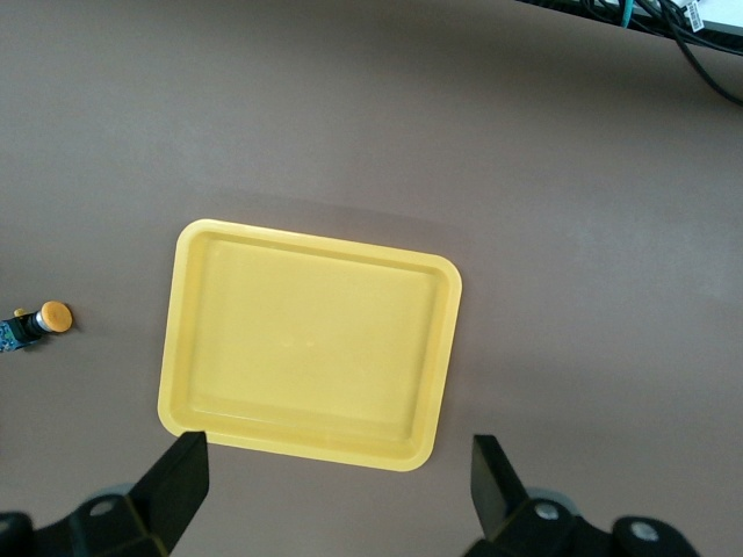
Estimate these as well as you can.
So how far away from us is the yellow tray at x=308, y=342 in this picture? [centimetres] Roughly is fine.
55cm.
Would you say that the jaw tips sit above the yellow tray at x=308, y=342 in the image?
No.
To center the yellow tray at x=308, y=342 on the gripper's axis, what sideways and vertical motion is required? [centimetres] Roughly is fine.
Left 7cm, down 6cm.
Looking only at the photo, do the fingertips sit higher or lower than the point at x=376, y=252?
Lower.
